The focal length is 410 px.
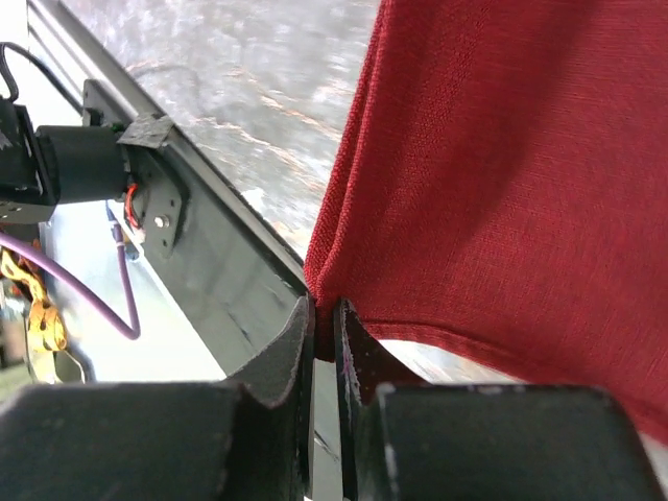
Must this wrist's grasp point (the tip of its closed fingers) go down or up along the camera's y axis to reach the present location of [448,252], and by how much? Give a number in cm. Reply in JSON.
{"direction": "up", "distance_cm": 2.1}

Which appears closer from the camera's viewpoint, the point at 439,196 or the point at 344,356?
the point at 344,356

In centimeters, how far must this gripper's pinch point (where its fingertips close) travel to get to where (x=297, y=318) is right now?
2.9

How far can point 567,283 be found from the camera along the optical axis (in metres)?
0.14

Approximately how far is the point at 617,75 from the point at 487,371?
11.6 centimetres

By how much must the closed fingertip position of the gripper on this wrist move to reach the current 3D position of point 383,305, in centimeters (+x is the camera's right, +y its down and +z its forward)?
(2.2, 0.0, 1.2)

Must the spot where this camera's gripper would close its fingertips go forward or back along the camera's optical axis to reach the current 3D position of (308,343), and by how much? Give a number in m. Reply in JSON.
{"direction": "back", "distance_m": 0.048}

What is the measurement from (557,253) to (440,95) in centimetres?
6.8

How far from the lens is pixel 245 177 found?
25.9 centimetres

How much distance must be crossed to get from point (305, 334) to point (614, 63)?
0.12m

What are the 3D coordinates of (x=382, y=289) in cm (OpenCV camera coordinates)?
(2.0, 1.5, 15.9)

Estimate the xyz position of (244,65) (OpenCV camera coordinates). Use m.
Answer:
(-0.051, -0.110, 0.239)

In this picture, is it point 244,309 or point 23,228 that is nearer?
point 244,309

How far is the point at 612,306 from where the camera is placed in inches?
5.24

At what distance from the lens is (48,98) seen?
50.4cm

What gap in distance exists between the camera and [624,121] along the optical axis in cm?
12.4

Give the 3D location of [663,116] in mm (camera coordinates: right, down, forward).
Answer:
(97, -39, 118)

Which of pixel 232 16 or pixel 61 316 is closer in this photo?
pixel 232 16

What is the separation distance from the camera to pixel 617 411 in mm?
33

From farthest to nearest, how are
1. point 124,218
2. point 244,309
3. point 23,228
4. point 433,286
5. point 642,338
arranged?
point 23,228 → point 124,218 → point 244,309 → point 433,286 → point 642,338

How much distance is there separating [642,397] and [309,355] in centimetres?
11.5

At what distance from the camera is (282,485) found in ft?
0.19

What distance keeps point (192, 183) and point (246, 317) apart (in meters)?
0.11

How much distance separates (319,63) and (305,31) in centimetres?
1.9

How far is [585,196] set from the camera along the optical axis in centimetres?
13.4

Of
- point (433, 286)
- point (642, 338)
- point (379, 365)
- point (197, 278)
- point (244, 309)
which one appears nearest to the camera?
point (379, 365)

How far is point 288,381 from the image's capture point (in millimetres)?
77
